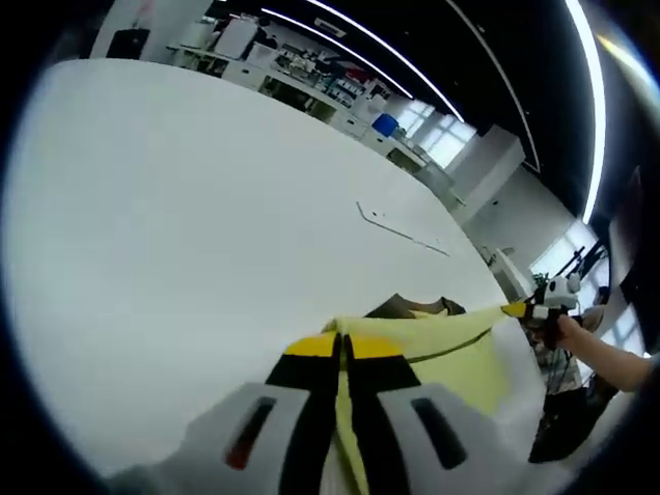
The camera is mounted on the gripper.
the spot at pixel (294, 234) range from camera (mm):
239
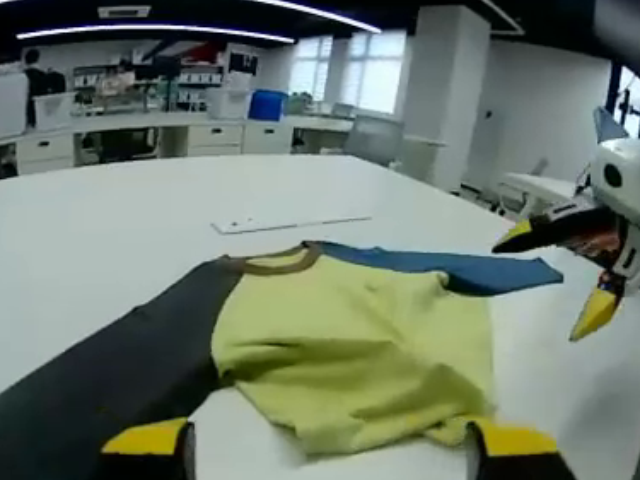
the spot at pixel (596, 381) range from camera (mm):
297
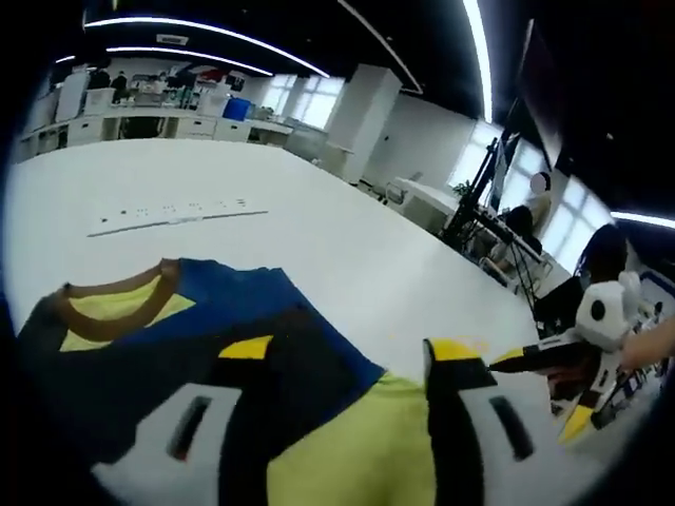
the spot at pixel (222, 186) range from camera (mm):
369
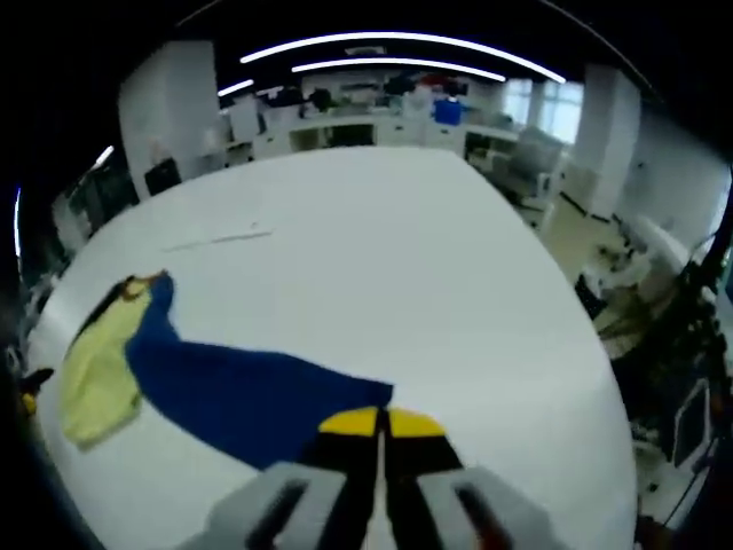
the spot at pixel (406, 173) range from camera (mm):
542
